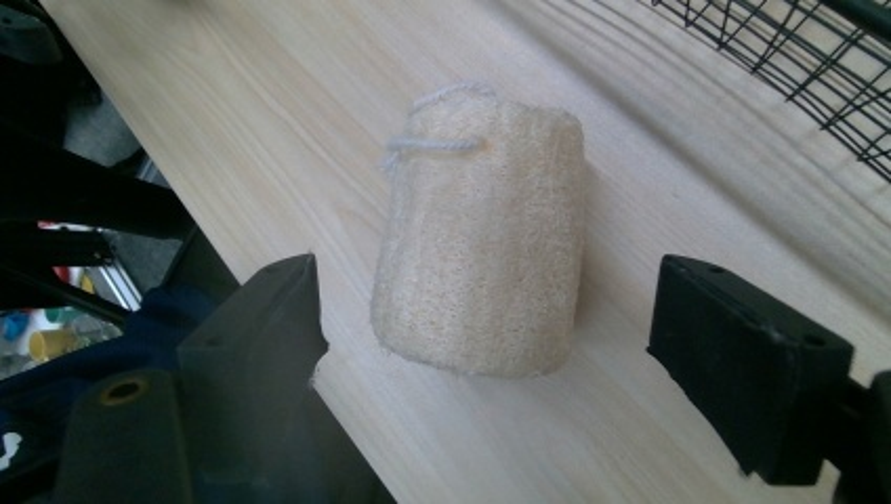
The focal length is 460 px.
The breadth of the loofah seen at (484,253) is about 0.059 meters.
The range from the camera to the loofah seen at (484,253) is 0.124 meters.
